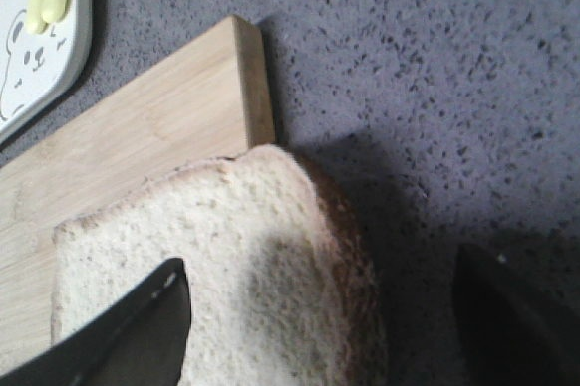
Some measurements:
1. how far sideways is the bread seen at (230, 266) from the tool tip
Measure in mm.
Roughly 28 millimetres left.
